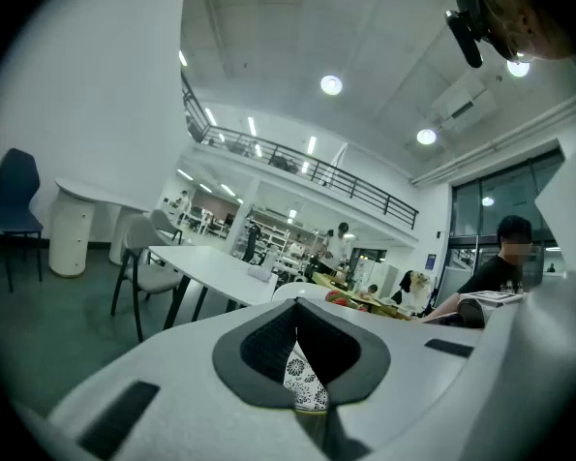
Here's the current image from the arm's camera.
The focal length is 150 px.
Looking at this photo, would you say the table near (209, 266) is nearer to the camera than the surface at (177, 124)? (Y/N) Y
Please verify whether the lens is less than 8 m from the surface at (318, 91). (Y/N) Y
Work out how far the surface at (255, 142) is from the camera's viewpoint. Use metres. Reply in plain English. 4.2 m from the camera.
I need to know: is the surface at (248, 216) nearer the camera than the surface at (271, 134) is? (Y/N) Y
